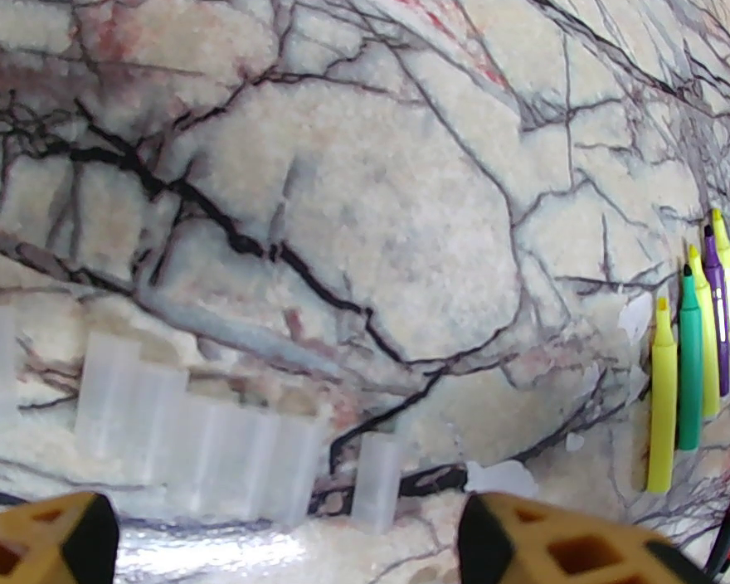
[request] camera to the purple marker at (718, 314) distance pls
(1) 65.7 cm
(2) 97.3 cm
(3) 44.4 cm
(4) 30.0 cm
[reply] (4) 30.0 cm
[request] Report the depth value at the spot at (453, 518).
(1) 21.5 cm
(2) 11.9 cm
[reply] (1) 21.5 cm
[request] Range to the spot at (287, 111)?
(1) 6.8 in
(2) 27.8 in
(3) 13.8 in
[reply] (1) 6.8 in
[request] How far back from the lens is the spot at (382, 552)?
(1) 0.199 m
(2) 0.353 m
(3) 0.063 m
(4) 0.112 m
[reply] (1) 0.199 m
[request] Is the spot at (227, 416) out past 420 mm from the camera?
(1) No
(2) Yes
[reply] (1) No
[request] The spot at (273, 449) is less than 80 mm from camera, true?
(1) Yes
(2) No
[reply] (2) No
